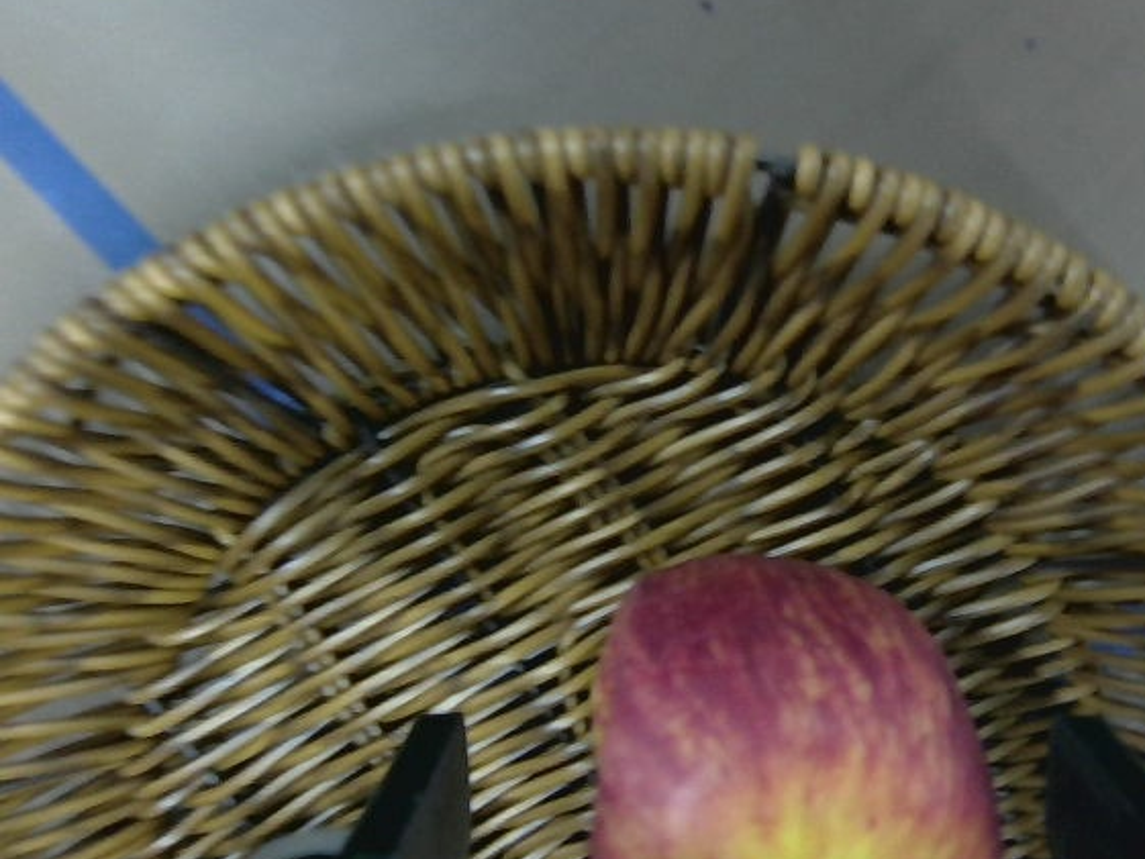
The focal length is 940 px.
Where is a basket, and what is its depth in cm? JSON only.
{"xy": [347, 470], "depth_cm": 15.7}
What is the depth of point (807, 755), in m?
0.11
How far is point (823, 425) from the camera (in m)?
0.16
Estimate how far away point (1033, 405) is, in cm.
15.3
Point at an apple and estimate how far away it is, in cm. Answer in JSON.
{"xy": [797, 776], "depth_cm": 11.0}
